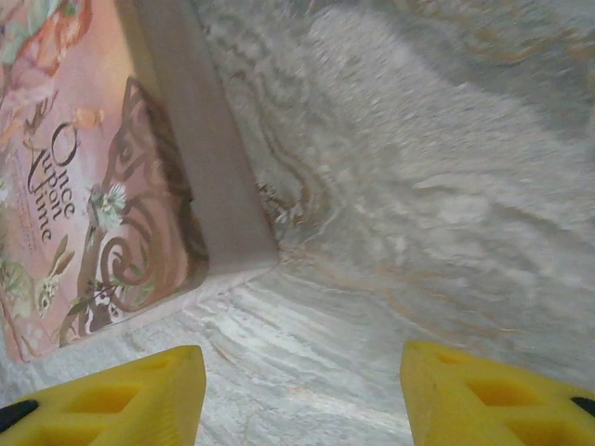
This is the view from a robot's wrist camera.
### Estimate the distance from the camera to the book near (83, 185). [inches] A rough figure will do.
It's roughly 8 inches from the lens.

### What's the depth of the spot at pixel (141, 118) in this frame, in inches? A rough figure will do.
Around 7 inches.

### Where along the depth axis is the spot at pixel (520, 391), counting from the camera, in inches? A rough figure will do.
It's 3 inches away.

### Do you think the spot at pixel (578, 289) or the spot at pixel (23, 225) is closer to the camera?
the spot at pixel (578, 289)

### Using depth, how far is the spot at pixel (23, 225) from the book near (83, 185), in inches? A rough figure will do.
I'd say 3 inches.

